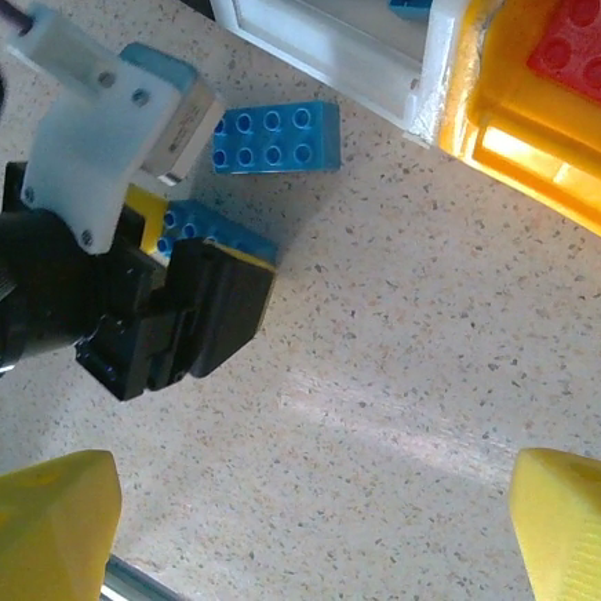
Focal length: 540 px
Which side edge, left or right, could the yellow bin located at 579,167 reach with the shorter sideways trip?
Right.

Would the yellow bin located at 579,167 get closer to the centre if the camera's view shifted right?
Yes.

